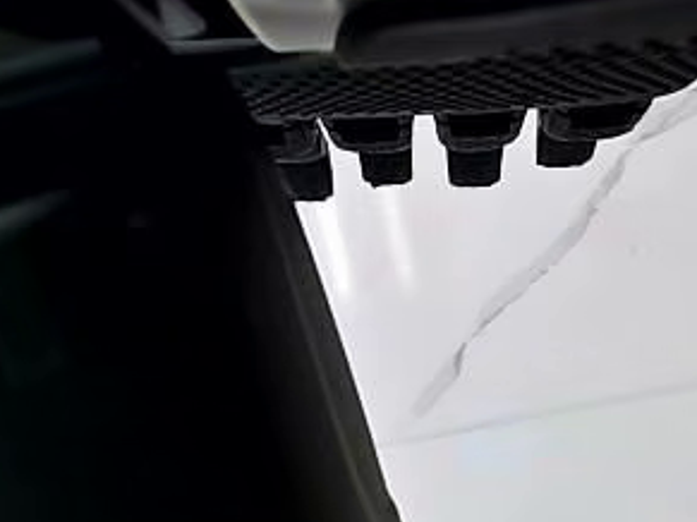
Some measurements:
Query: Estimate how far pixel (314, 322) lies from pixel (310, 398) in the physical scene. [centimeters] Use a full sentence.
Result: The distance from pixel (310, 398) to pixel (314, 322) is 0.8 centimeters.
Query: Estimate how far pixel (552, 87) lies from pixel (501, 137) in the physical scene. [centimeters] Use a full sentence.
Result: The distance from pixel (501, 137) to pixel (552, 87) is 7.9 centimeters.
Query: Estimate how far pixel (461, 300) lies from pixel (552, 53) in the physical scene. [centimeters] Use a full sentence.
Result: The distance from pixel (552, 53) to pixel (461, 300) is 43.4 centimeters.
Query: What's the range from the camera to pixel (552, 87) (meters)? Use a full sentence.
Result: The camera sees pixel (552, 87) at a depth of 0.080 meters.
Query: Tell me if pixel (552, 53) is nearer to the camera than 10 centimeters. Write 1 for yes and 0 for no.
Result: 1
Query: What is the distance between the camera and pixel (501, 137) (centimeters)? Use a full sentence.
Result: Measured from the camera, pixel (501, 137) is 15.7 centimeters away.
